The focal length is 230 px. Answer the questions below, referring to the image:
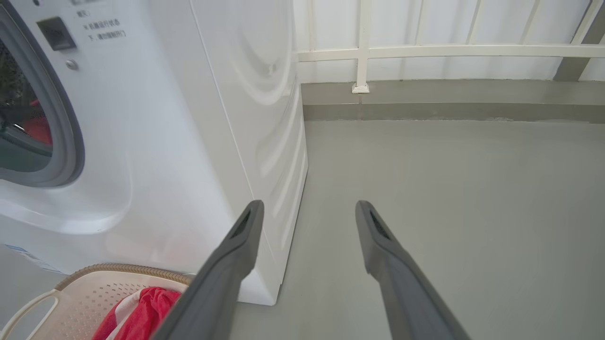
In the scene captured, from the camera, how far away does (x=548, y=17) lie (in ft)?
2.54

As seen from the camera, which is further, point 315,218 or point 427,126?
point 427,126

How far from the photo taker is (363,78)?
936 mm

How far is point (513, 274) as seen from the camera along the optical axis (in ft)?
1.44

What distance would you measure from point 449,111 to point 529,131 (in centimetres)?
26.0

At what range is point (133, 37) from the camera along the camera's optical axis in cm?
13.6

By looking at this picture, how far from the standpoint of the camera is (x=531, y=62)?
92.1cm

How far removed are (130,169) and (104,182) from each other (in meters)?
0.09

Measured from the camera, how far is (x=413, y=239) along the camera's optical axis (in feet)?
1.72

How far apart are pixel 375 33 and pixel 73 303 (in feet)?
3.74

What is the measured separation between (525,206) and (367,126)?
526 millimetres

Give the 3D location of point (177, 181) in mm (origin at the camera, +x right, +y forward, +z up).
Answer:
(-115, 217, -12)

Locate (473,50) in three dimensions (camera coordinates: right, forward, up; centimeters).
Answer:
(65.4, 85.8, 44.7)

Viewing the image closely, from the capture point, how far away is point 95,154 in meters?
0.24

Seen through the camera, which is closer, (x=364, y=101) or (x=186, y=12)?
(x=186, y=12)

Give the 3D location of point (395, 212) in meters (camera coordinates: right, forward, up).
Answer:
(0.238, 0.586, -0.110)

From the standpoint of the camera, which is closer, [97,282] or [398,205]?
[97,282]

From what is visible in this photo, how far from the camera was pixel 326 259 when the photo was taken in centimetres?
50.9

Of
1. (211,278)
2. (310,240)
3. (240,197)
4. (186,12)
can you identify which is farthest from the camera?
(310,240)

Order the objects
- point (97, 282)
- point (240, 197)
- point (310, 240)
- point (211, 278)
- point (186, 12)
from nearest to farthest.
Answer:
point (211, 278), point (186, 12), point (240, 197), point (97, 282), point (310, 240)

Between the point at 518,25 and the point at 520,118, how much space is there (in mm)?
347

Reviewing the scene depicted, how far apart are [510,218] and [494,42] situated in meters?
0.74

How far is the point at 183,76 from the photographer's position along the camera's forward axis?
0.544 feet
